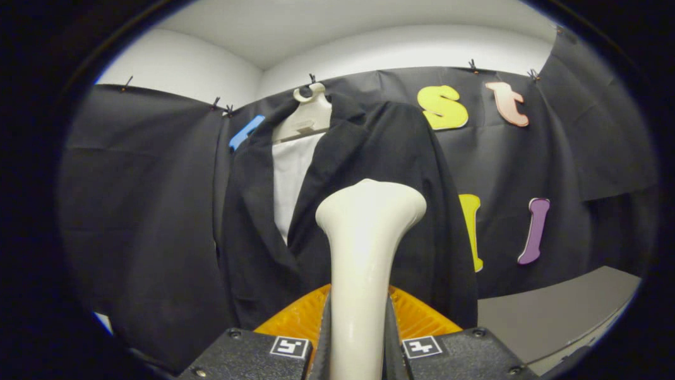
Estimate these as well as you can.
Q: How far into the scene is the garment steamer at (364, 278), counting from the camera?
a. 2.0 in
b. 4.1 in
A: b. 4.1 in
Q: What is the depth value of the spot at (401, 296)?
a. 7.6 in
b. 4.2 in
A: b. 4.2 in
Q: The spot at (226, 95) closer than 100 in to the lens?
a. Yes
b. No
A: a. Yes
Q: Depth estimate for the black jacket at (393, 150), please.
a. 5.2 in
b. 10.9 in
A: b. 10.9 in
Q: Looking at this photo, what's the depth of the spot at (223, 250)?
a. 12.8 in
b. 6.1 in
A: a. 12.8 in
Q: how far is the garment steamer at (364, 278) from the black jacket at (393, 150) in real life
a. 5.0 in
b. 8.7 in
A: b. 8.7 in
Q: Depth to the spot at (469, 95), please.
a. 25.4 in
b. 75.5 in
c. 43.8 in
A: a. 25.4 in
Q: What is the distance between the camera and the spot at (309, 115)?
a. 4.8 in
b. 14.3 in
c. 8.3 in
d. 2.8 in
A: b. 14.3 in
